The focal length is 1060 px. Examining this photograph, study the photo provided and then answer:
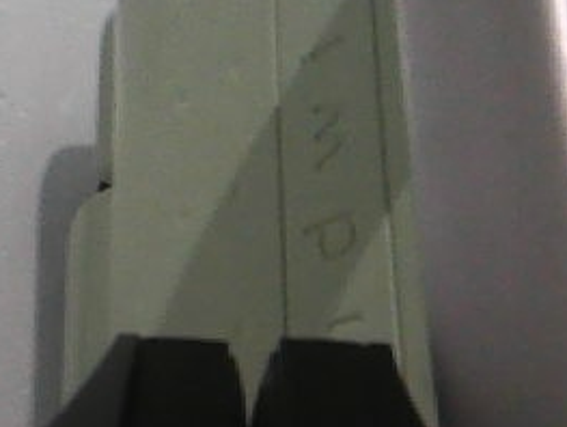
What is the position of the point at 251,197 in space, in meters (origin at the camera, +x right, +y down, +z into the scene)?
(-0.006, -0.003, 0.185)

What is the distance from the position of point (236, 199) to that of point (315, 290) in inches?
1.15

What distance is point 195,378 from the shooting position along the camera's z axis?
109 millimetres

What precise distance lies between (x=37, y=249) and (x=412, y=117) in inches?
9.30

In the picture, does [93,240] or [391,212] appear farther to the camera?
[93,240]

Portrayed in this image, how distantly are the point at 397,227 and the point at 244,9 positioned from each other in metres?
0.060

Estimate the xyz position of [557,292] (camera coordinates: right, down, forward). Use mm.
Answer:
(24, 7, 94)

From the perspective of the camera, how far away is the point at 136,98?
8.77 inches

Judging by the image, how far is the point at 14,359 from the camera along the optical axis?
314 mm

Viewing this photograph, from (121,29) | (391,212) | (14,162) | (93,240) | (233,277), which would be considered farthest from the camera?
(14,162)

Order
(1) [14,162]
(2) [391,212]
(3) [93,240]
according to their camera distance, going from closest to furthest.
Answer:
(2) [391,212] → (3) [93,240] → (1) [14,162]

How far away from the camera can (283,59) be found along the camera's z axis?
0.184m

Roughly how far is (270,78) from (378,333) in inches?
2.14

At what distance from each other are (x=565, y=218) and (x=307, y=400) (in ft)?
0.099

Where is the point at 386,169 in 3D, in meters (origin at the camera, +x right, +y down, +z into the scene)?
(0.016, -0.007, 0.160)

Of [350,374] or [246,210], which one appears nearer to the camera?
[350,374]

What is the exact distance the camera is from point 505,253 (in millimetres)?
99

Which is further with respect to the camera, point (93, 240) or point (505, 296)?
point (93, 240)

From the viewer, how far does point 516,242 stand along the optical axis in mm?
98

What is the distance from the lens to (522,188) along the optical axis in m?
0.098

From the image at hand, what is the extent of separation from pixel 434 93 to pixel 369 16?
65 mm

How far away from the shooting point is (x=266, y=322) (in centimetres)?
17.5

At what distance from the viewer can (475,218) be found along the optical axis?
0.102 m
